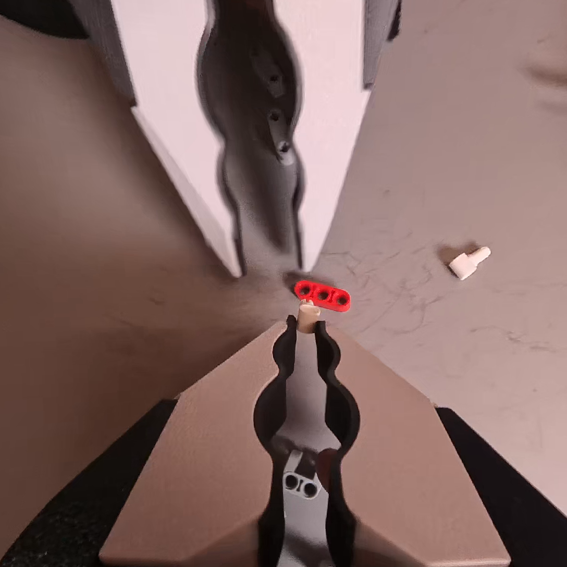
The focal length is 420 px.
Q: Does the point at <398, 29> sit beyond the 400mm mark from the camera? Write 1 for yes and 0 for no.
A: 0
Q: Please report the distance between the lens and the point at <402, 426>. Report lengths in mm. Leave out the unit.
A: 83
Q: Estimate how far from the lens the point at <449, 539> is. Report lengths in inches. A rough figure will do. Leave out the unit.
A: 2
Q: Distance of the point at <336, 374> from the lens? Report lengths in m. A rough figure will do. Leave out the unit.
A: 0.10
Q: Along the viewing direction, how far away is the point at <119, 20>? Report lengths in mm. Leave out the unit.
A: 133
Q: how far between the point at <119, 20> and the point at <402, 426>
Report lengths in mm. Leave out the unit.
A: 130
